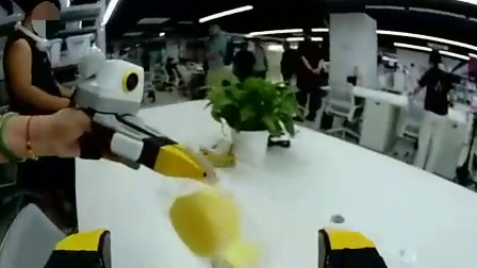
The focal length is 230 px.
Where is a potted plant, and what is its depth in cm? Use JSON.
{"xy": [258, 109], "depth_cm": 76.3}
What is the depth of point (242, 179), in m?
0.739
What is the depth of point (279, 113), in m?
0.783
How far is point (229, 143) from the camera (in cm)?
86.8
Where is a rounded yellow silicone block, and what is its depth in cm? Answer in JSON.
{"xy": [206, 217], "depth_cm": 21.2}
